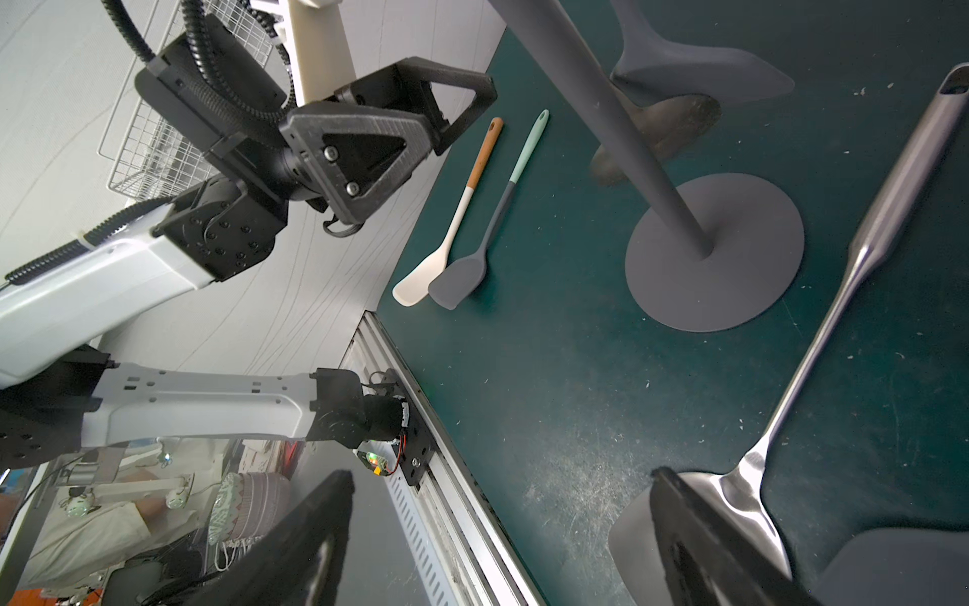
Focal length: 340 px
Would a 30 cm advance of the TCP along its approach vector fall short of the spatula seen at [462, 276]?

yes

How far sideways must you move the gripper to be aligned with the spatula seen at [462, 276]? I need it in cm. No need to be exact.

left: 6 cm

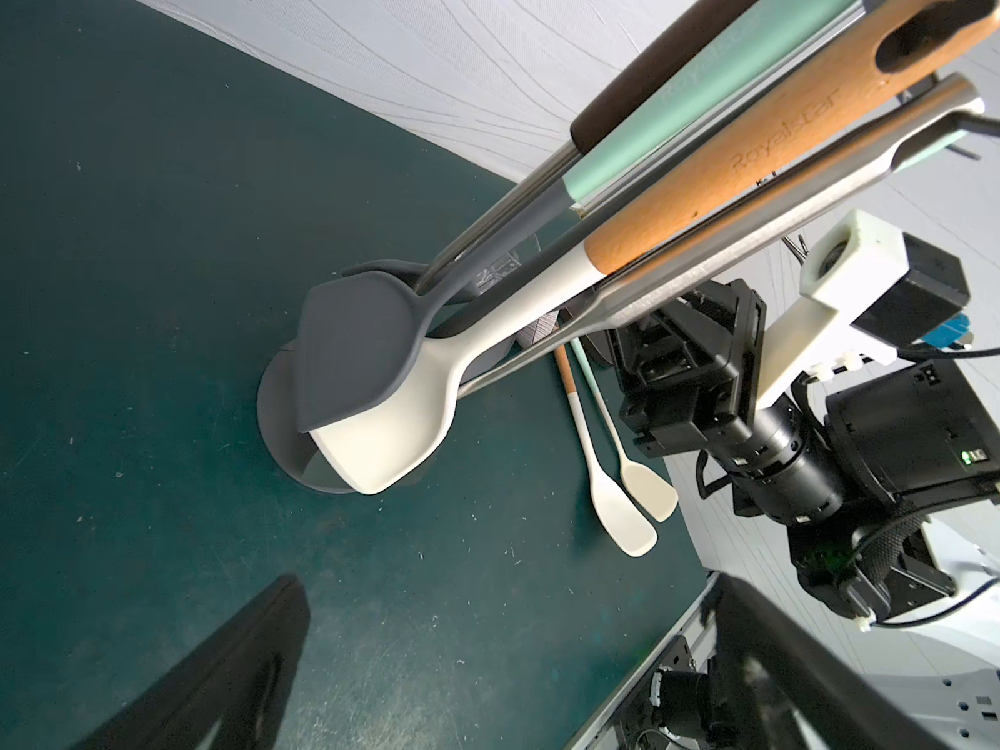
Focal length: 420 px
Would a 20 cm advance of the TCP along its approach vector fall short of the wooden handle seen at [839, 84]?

no

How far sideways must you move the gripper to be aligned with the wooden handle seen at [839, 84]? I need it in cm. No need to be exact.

right: 9 cm

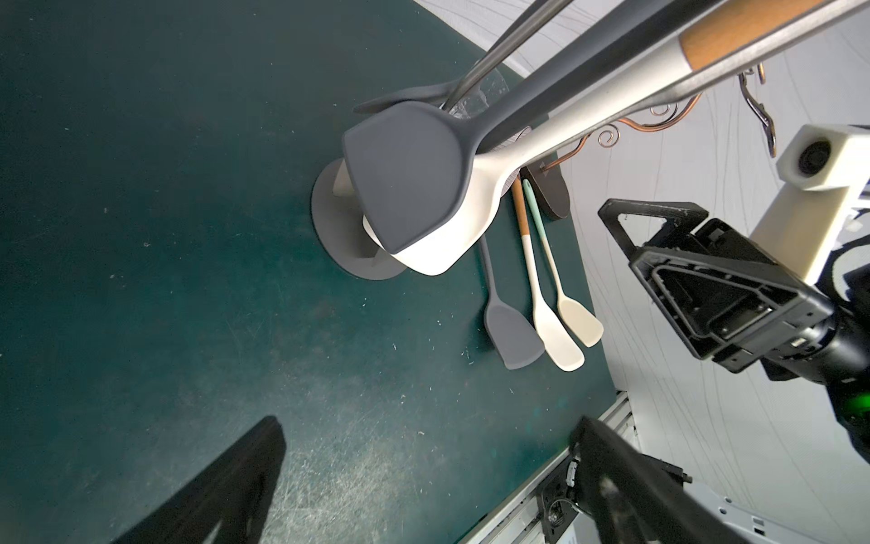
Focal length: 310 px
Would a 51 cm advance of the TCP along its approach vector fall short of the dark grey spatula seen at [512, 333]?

no

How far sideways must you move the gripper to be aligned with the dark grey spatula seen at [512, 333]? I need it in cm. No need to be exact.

right: 12 cm

